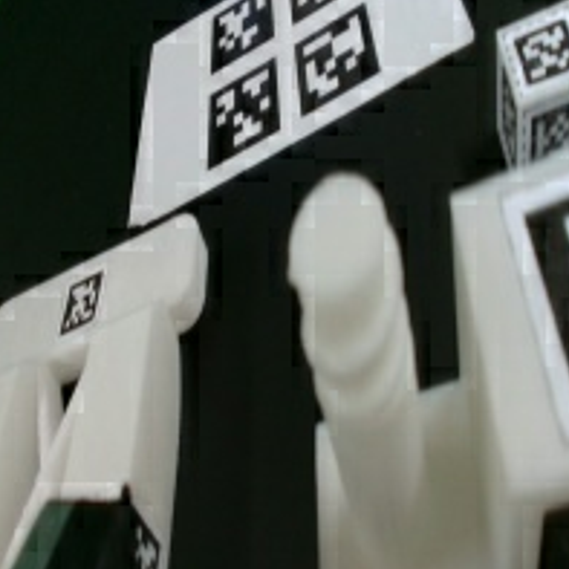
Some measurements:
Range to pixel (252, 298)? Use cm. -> 22.6 cm
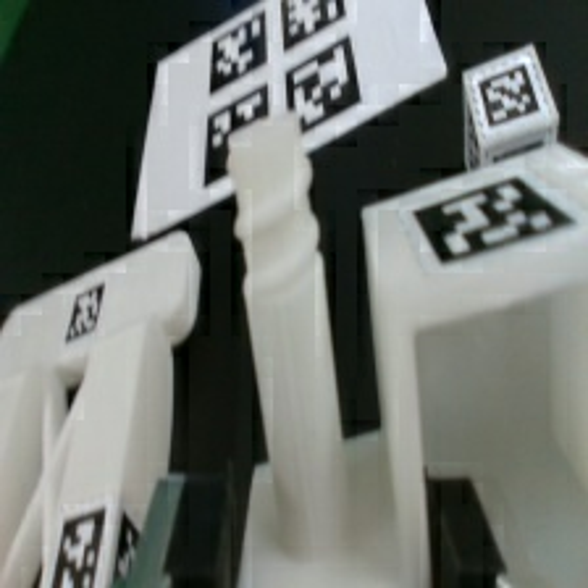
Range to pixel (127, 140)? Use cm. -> 33.7 cm
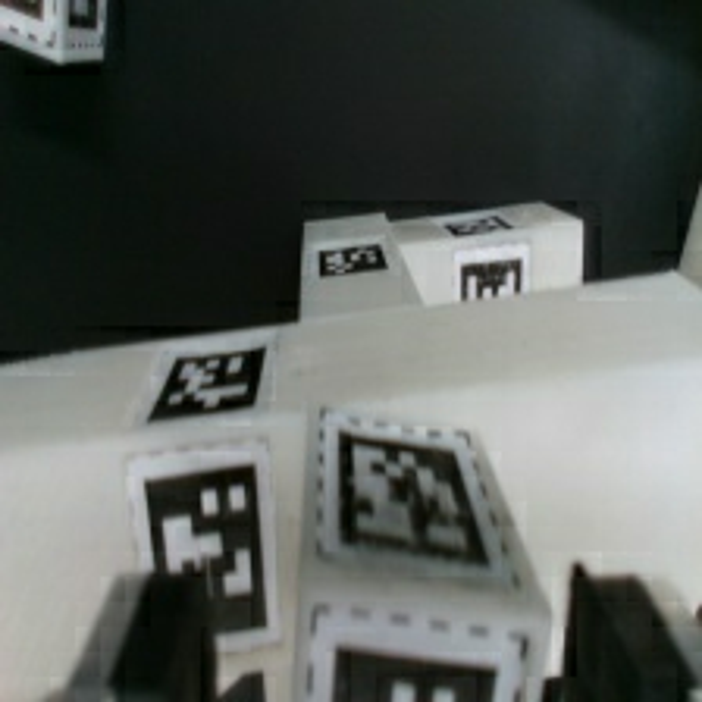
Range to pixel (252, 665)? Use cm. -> 9.9 cm
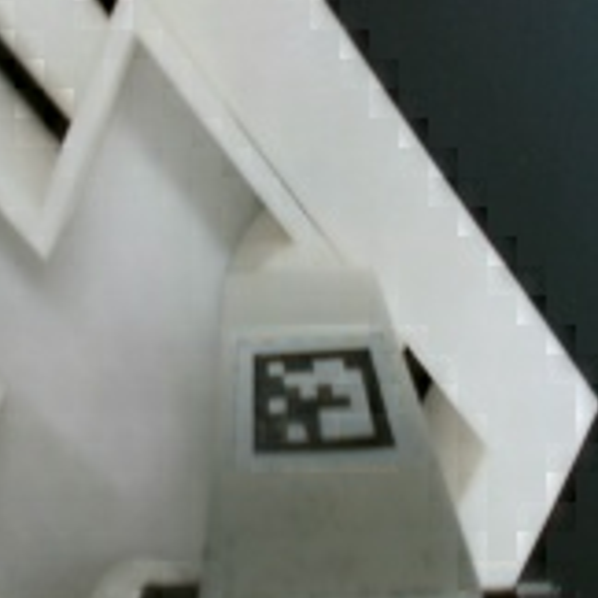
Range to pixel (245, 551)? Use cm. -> 6.7 cm
